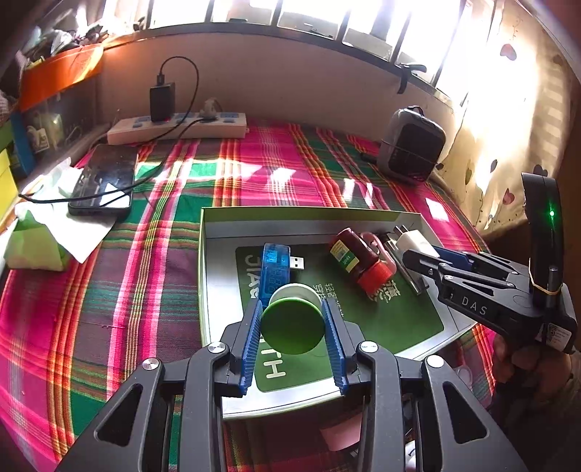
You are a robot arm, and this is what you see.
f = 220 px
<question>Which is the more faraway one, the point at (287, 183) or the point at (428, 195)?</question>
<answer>The point at (428, 195).</answer>
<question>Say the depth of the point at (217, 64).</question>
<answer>32.5 centimetres.</answer>
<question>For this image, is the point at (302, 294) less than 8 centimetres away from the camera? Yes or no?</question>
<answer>No.</answer>
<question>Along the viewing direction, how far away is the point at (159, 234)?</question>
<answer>17.9 centimetres.</answer>
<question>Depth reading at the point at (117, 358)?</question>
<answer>10.6 centimetres.</answer>
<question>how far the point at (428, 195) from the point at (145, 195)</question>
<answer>47.8 centimetres.</answer>
